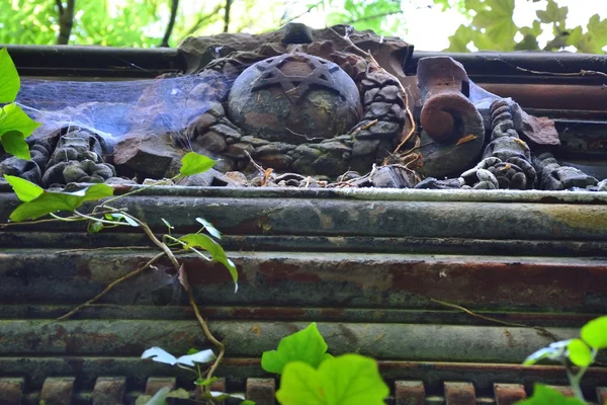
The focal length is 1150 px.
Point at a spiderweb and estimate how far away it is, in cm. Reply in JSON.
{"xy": [121, 104], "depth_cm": 248.6}
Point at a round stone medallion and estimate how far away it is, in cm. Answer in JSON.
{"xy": [294, 99], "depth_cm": 230.0}
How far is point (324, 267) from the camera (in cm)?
173.5
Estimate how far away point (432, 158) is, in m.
2.261
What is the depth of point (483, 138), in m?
2.240
